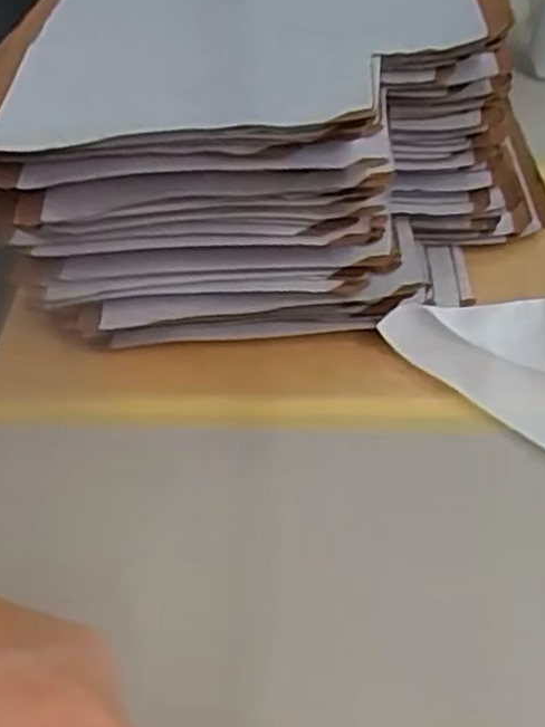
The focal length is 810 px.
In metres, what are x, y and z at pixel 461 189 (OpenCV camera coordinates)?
(0.085, -0.077, 0.355)

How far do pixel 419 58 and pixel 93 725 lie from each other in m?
0.256

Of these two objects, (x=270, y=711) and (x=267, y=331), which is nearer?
(x=270, y=711)

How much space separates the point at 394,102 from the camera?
33.1 cm

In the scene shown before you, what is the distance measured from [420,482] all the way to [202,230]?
0.130m

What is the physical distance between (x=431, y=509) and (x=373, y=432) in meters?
0.040

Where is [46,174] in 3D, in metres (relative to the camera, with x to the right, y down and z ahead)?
(-0.078, -0.066, 0.298)

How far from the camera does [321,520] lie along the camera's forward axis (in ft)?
0.962

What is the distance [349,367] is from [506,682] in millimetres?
142

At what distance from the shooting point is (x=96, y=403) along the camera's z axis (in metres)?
0.335

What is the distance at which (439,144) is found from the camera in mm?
345

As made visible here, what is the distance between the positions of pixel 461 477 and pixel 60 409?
0.161 meters

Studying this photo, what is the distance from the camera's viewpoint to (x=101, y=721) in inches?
7.10

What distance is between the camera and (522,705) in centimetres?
23.8

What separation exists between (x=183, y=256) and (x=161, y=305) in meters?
0.022

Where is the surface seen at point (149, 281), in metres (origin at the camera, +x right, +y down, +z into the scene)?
(-0.049, -0.033, 0.336)

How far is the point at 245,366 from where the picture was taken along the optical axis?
0.344m

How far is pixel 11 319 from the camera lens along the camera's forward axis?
35.4 centimetres

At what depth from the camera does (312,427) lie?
317mm
